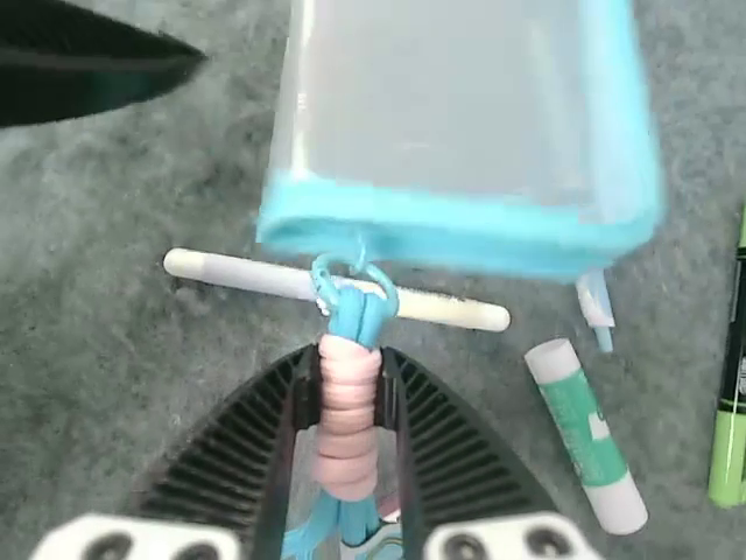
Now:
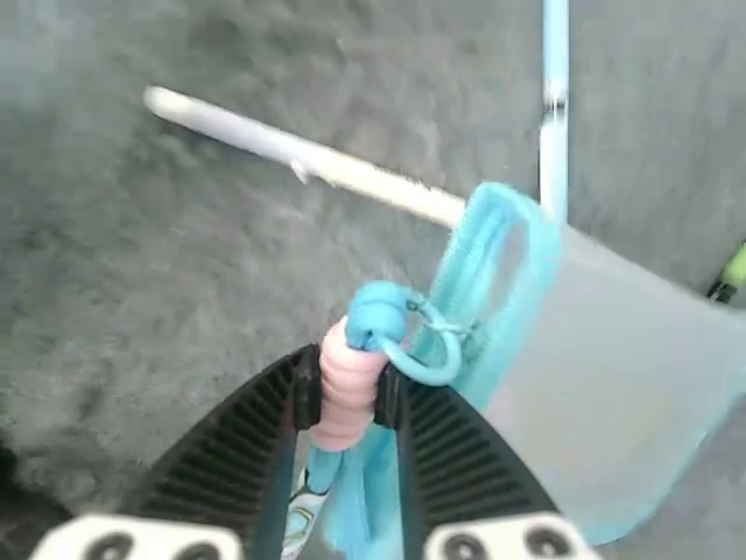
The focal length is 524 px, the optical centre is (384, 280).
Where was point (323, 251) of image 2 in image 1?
hidden
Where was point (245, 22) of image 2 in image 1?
[247, 163]
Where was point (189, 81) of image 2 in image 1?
[196, 226]
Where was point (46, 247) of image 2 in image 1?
[55, 420]
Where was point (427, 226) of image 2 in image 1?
[461, 338]
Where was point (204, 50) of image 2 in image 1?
[209, 195]
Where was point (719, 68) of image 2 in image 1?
[727, 135]
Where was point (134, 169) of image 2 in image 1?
[145, 323]
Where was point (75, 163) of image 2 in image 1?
[83, 326]
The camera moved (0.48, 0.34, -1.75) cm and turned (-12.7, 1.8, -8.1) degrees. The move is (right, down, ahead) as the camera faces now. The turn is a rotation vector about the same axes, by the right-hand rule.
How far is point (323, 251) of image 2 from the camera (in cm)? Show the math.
Match in image 1: hidden, so can't triangulate
Depth by eye ≈ 24.2 cm
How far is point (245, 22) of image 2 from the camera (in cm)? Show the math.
Match in image 1: (247, 163)
Lens distortion: small
With the camera's turn undone = (247, 163) rotated by (12.7, -1.8, 8.1) degrees = (245, 9)
Disparity in y = 9 - 22 = -13 px
Pixels from centre = 9 - 280 = -271 px
Depth = (focal length × move down - pixels from centre × move ahead) / disparity = (524 × 0.34 - (-271) × (-1.75)) / (-13) = (178.16 - 474.25) / (-13) = -296.09 / (-13) = 22.8 cm
